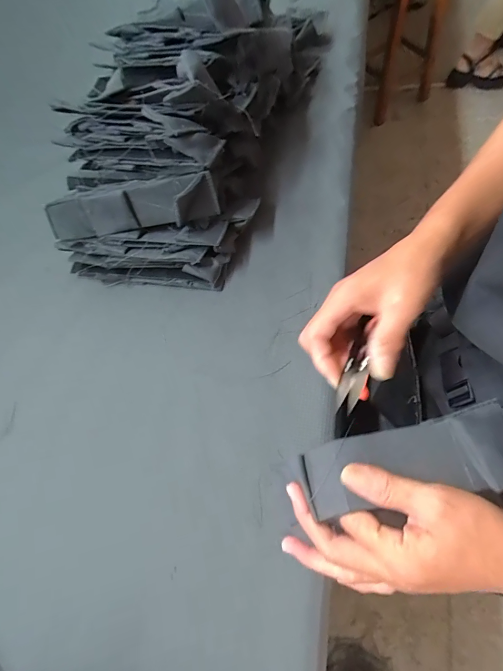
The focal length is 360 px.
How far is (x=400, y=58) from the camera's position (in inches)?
54.19

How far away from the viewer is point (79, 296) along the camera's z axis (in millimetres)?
470

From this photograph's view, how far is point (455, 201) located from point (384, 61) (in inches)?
59.11

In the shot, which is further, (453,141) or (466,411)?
(453,141)

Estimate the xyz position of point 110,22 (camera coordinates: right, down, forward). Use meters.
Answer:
(-0.214, -0.473, 0.531)

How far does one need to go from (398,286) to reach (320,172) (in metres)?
0.294

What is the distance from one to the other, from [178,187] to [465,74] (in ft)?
5.713

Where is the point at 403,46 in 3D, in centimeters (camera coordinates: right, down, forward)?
(58.1, -110.7, 134.7)

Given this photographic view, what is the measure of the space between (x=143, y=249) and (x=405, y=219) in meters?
1.222

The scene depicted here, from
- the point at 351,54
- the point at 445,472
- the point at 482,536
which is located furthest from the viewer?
the point at 351,54

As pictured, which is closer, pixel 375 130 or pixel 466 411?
pixel 466 411

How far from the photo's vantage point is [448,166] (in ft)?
4.721

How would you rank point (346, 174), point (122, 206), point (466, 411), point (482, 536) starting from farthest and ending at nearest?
point (346, 174) → point (122, 206) → point (466, 411) → point (482, 536)

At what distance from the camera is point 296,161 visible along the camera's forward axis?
0.483m

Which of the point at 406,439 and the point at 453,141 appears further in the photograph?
the point at 453,141

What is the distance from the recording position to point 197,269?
405 millimetres

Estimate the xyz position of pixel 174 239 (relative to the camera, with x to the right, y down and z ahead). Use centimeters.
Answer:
(-8.7, -10.9, 40.0)

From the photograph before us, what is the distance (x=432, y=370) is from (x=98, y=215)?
1.318ft

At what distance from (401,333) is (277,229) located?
0.257 m

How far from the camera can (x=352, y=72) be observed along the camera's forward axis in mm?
529

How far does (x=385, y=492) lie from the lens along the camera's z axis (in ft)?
0.697

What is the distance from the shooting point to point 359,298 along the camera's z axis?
0.247m

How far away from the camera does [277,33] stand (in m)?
0.419
